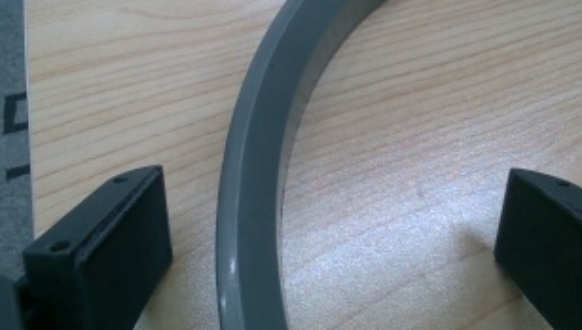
### Tell me if the spot at pixel [162, 52] is beyond 92 millimeters from the camera.
Yes.

### is the spot at pixel [29, 215] further away than 1000 millimeters from cam
No.

### I'm trying to figure out if the spot at pixel [450, 145] or the spot at pixel [406, 308] is closer to the camera. Which? Use a full sentence.
Between the spot at pixel [450, 145] and the spot at pixel [406, 308], the one closer to the camera is the spot at pixel [406, 308].

### between the spot at pixel [285, 48] and the spot at pixel [99, 114] which is further from camera
Use a full sentence.
As for the spot at pixel [285, 48] and the spot at pixel [99, 114], the farther away is the spot at pixel [99, 114].

### From this vantage point, how far off is the spot at pixel [387, 175]? No need to be exact. Use a full sentence.
The z-distance from the camera to the spot at pixel [387, 175] is 113 millimeters.

### Taking depth into account, what's the distance between the spot at pixel [406, 308] and the spot at pixel [99, 114]? No need to be exact. Use a full sentence.
Going straight from the spot at pixel [406, 308] to the spot at pixel [99, 114] covers 101 millimeters.

